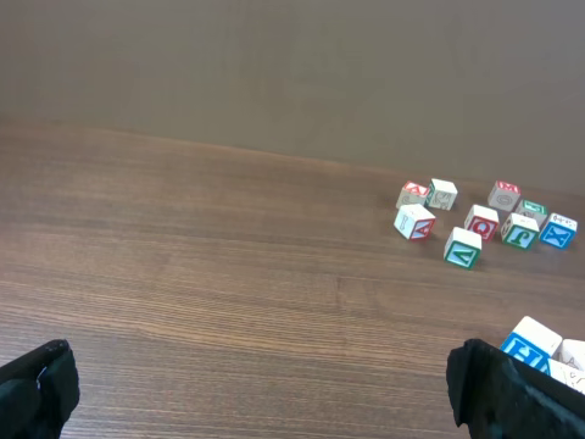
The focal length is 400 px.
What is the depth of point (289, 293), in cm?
35.6
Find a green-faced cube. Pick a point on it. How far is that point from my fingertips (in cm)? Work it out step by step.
Where the fingertips would meet: pixel (265, 360), depth ≈ 9.5 cm
Green-faced cube: pixel (521, 227), depth ≈ 46.9 cm
Ahead = object depth − fingertip depth = 46.9 − 9.5 = 37.4 cm
Right of the fingertips ≈ 30.1 cm
Down from the fingertips ≈ -2.5 cm
Total distance = √(ahead² + right² + down²) = √(37.4² + 30.1² + (-2.5)²) = 48.1 cm
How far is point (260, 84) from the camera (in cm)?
55.8
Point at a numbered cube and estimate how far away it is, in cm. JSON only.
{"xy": [531, 343], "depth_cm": 30.5}
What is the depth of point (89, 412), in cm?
24.2
